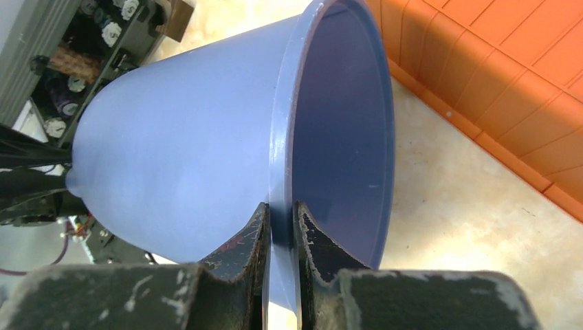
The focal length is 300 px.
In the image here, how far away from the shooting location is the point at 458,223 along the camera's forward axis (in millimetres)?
310

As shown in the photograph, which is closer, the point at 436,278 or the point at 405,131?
the point at 436,278

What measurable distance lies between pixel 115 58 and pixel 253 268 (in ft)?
1.742

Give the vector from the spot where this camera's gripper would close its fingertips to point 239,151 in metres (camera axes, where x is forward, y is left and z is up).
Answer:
(0.005, 0.023, 0.028)

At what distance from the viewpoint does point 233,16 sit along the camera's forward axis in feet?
1.464

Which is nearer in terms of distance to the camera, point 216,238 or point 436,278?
point 436,278

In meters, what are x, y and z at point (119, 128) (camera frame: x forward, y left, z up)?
(0.221, 0.129, 0.029)

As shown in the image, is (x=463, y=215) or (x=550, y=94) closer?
(x=550, y=94)

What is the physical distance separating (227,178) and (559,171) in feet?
0.894

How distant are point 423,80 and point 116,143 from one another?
29.6 centimetres

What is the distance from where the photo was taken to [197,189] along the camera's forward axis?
0.561 ft

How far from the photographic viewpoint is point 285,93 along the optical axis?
0.138 meters

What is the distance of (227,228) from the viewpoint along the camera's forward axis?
0.163 m

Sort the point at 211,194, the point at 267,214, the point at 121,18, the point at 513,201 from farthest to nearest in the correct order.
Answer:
the point at 121,18
the point at 513,201
the point at 211,194
the point at 267,214

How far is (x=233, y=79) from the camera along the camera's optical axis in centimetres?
17.0

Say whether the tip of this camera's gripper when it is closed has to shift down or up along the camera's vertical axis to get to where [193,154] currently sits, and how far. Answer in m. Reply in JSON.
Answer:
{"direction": "up", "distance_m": 0.028}

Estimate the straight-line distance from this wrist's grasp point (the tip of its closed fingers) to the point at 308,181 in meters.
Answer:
0.130

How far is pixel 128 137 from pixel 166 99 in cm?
4.4

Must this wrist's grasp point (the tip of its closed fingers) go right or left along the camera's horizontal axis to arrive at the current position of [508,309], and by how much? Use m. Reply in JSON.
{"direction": "right", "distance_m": 0.028}

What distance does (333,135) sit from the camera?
0.282 metres

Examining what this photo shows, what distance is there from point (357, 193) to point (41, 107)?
0.600 m

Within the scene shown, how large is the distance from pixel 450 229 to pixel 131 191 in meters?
0.304

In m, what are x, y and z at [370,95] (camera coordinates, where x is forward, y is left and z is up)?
(0.272, -0.073, 0.066)

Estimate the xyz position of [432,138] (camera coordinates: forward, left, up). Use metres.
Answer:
(0.323, -0.154, 0.031)

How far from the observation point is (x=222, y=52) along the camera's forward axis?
19.3 centimetres

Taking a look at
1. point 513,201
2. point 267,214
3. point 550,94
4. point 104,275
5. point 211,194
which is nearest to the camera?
point 104,275

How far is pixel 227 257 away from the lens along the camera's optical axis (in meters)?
0.080
